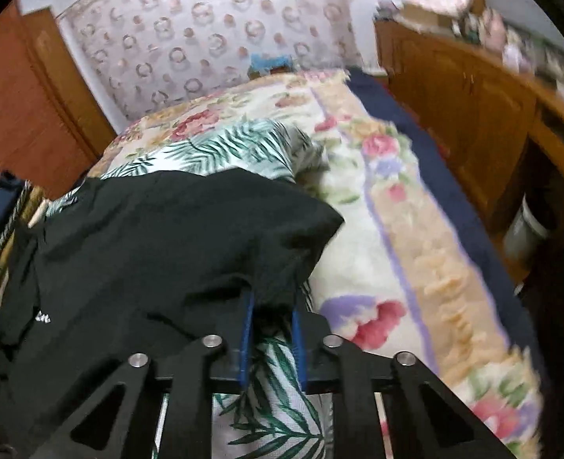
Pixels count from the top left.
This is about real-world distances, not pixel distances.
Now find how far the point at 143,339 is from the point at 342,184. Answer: 0.553 meters
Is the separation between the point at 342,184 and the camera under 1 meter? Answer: Yes
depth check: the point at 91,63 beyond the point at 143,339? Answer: Yes
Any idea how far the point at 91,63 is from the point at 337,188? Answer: 2.265 meters
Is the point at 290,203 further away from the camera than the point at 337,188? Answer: No
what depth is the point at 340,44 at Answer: 1.520 meters
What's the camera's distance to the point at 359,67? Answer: 1.668 meters
